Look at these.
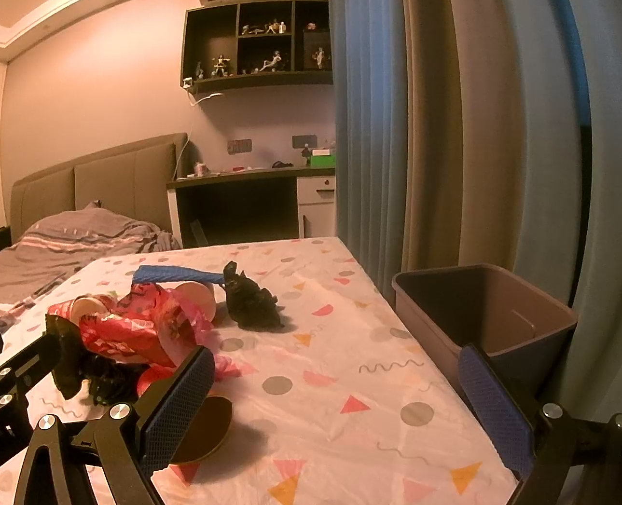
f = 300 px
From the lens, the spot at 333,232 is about 163.4 centimetres away.
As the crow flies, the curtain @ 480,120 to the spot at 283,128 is 175.0 centimetres.
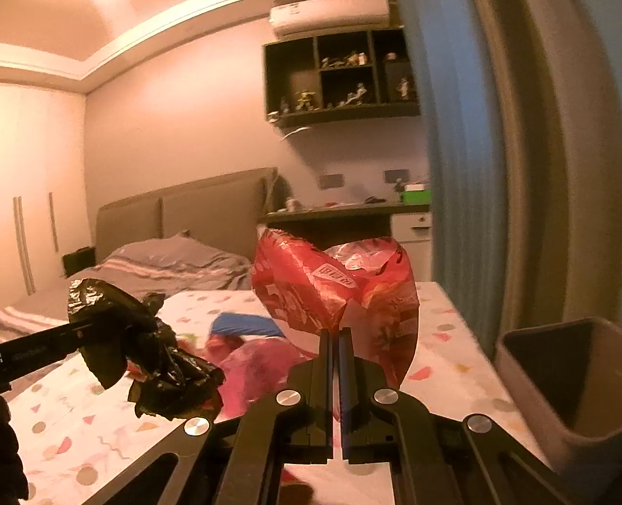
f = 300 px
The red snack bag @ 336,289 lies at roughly 13.6 centimetres from the camera.
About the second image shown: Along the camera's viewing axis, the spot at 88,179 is 244.9 centimetres out.
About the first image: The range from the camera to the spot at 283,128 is 198.5 centimetres.
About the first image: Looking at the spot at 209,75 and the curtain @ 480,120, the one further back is the spot at 209,75.
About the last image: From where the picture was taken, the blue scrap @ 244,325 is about 39.8 centimetres away.
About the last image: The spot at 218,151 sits 213.8 centimetres from the camera.
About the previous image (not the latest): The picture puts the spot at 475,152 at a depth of 46.3 centimetres.
